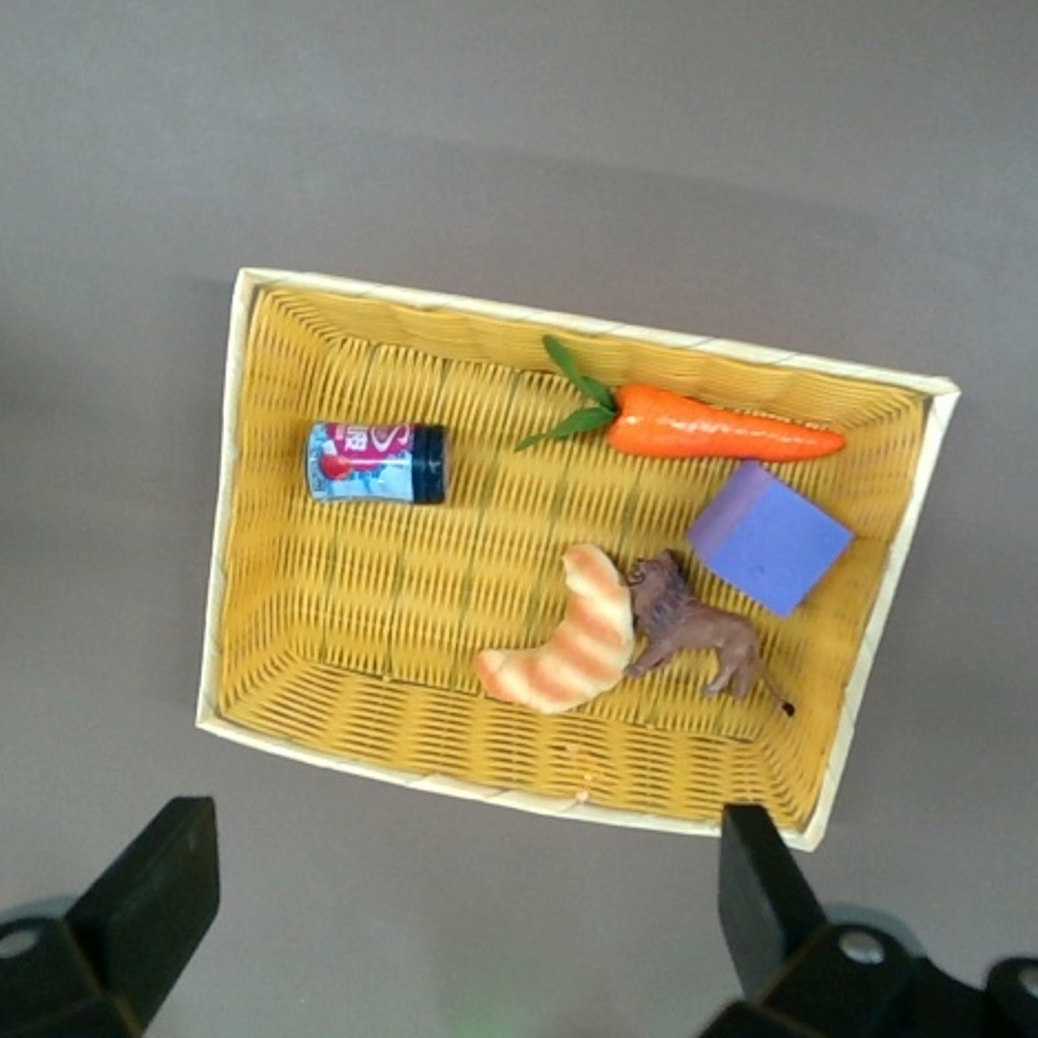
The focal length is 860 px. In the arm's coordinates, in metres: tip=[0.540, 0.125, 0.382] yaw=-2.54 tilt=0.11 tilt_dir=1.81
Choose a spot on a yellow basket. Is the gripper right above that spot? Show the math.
Yellow basket: pixel (355, 611)
Spot straight below the gripper: (535, 471)
Gap right in the image ≈ -0.119 m
Gap up in the image ≈ -0.093 m
Image right, in the arm's axes = (cos(yaw), sin(yaw)) = (cos(-2.54), sin(-2.54)) = (-0.824, -0.566)
Image up, in the arm's axes = (-sin(yaw), cos(yaw)) = (0.566, -0.824)
Move = gap right × image right + gap up × image up = -0.119 × (-0.824, -0.566) + (-0.093) × (0.566, -0.824) = (0.045, 0.144) m
Target = tip + move = (0.540, 0.125) + (0.045, 0.144) = (0.585, 0.269) m
Distance to move = √(0.045² + 0.144²) = 0.151 m
Lined up (within 0.02 m)? 0.151 ≥ 0.02, so no
